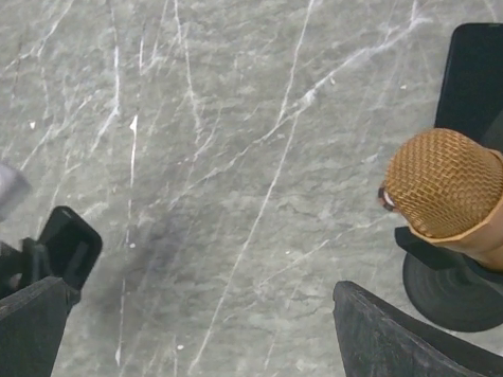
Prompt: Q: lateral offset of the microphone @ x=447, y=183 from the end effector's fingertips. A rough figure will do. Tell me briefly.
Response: 100mm to the right, more or less.

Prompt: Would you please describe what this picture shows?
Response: Dark gripper fingers reach in from the bottom edge over a grey, white-veined surface, with an orange-gold mesh-headed object resembling a microphone on a black round base at the right and a partly visible black and grey object at the left.

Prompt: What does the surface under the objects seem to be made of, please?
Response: It seems to be made of grey marble or a marble-look material with white veins.

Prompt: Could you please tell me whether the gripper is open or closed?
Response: The gripper is open.

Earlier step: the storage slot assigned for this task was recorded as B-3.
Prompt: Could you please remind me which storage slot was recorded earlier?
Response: The storage slot recorded earlier was B-3.

